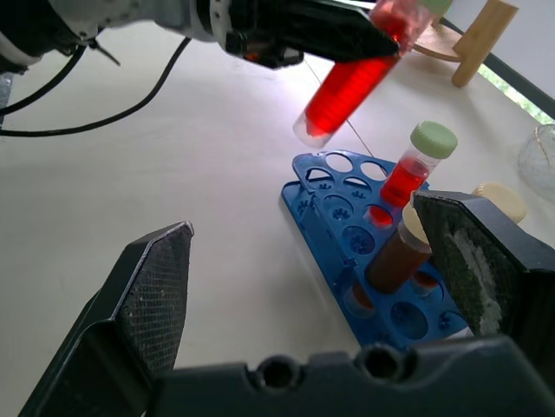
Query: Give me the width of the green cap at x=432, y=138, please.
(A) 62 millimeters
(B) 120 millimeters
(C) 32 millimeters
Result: C
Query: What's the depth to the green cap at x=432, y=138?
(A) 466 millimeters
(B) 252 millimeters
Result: B
